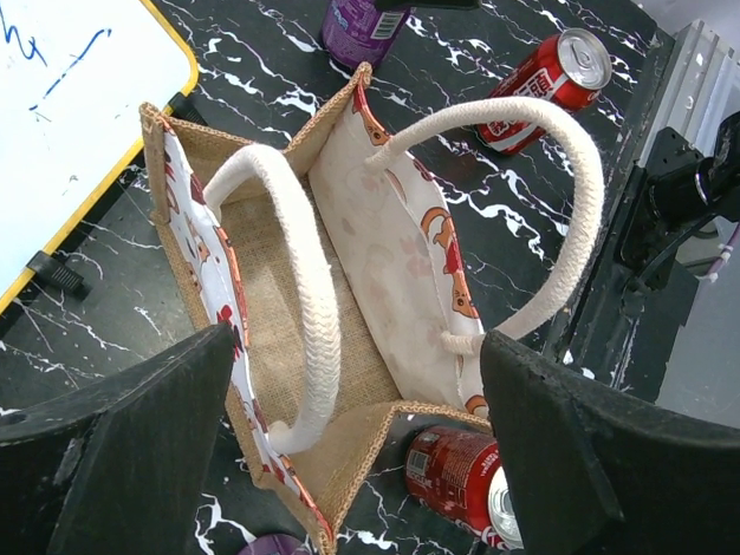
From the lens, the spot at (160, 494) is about 9.7 cm away.
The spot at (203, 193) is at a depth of 20.7 cm.
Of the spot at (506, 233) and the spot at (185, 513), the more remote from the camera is the spot at (506, 233).
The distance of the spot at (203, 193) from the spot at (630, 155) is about 51.1 cm.
